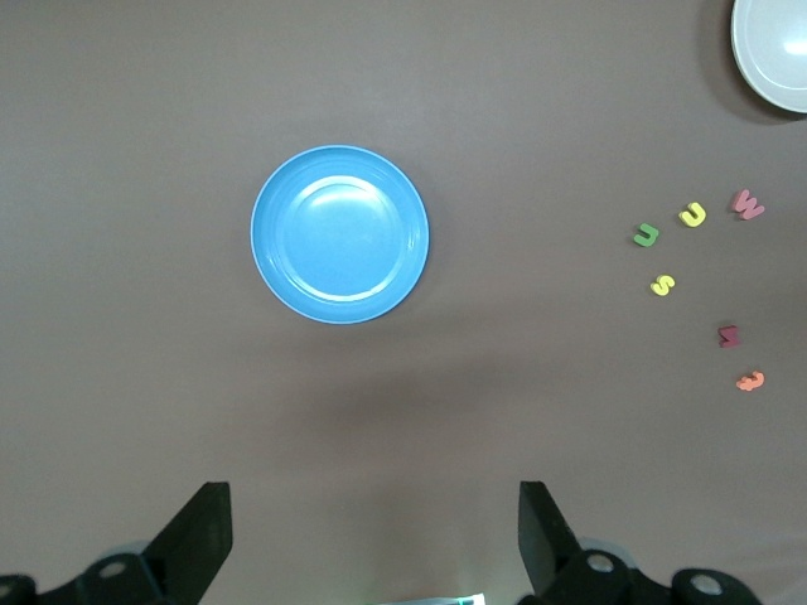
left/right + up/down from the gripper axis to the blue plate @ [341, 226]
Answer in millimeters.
Shift 66 mm to the left and 121 mm up.
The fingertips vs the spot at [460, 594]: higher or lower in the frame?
In the frame, the fingertips appear higher than the spot at [460, 594].
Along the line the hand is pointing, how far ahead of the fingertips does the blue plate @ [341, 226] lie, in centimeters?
Something like 40.7 cm.
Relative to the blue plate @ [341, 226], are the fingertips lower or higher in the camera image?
The fingertips are lower in the camera image.
